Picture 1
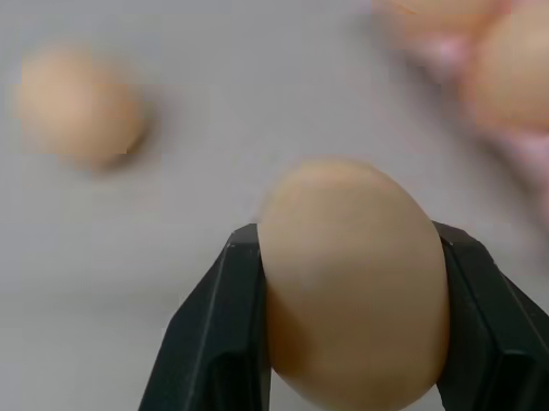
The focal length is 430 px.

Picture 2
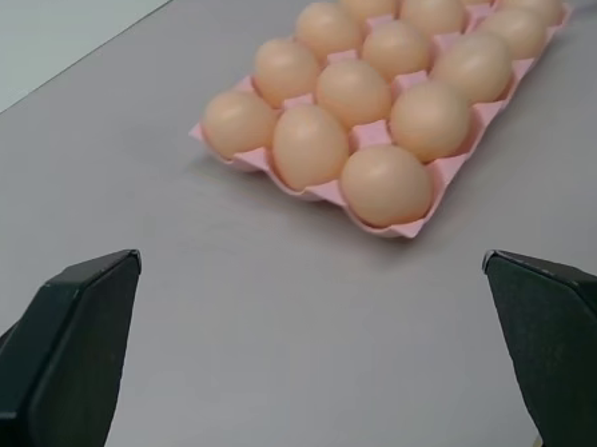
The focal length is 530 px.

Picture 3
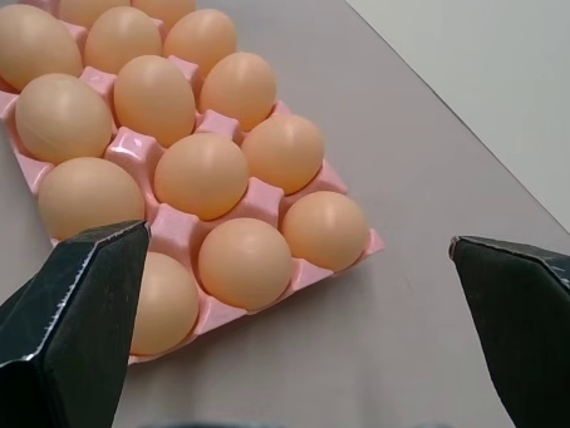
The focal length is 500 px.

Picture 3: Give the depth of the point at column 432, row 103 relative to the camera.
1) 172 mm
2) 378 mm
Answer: 2
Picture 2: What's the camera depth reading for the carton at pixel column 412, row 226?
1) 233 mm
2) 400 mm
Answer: 1
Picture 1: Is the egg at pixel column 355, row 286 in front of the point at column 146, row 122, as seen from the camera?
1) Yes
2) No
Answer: 1
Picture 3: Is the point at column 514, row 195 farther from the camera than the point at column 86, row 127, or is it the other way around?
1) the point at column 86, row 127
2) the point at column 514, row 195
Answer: 2
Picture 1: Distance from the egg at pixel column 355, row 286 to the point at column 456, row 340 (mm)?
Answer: 19 mm
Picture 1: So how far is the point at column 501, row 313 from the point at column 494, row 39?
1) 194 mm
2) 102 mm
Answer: 2
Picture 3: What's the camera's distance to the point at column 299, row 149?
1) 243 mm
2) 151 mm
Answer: 1
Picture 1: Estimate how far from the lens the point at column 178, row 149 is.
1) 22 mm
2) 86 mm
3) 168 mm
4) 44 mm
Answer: 3
